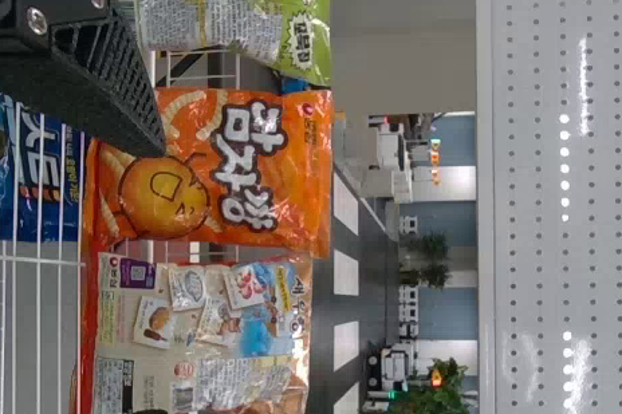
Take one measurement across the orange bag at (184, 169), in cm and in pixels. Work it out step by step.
Real size ≈ 21.3 cm
Edge pixels: (89, 166), (330, 174)
Size in pixels = √((330 − 89)² + (174 − 166)²) = 241 px
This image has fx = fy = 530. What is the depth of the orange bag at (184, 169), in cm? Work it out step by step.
Distance from the camera = focal length × real size / size in pixels = 530 × 21.3 / 241 = 46.8 cm
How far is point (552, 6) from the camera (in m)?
0.504
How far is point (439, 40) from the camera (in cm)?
177.7
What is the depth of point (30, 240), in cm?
48.2
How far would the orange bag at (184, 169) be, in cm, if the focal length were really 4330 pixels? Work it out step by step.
Distance from the camera = focal length × real size / size in pixels = 4330 × 21.3 / 241 = 382.7 cm
